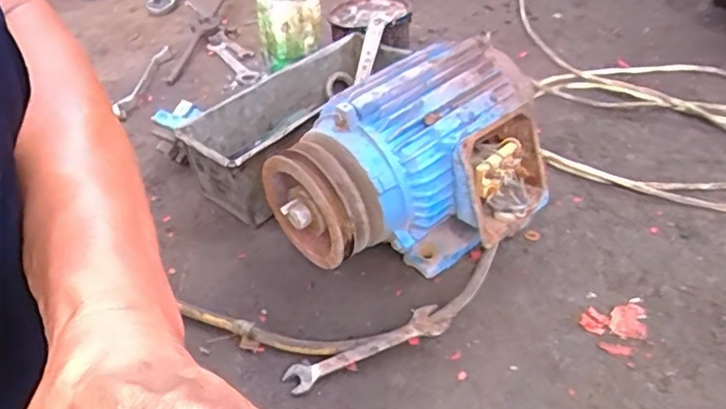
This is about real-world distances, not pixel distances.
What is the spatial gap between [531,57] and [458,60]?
20.46 inches

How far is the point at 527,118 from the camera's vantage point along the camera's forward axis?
562 mm

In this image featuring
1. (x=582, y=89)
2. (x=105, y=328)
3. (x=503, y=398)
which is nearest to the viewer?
(x=105, y=328)

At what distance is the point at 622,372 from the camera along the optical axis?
1.697 feet

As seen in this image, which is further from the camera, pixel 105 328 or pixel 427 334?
pixel 427 334

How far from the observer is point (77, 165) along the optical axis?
0.901 ft

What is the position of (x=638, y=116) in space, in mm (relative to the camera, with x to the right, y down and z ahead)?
(389, -124, 829)

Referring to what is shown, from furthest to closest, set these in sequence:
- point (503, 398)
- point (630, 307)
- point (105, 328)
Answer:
point (630, 307)
point (503, 398)
point (105, 328)

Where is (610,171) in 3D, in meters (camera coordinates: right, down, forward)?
(0.307, -0.041, 0.729)

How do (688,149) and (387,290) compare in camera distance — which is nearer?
(387,290)

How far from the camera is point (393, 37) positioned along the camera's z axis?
0.833m

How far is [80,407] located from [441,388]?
14.94 inches

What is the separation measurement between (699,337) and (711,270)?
0.313 feet

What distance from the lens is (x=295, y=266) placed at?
626 mm

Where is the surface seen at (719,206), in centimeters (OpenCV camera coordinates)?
(41.2, 0.2, 67.9)

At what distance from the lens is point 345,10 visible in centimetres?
89.1

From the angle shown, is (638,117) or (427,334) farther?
(638,117)

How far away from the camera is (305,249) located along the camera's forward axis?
577mm

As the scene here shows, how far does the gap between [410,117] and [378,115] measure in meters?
0.029

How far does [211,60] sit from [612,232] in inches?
27.84

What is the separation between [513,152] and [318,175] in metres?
0.188

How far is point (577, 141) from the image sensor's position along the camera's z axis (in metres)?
0.767

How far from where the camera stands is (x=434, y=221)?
1.870 feet
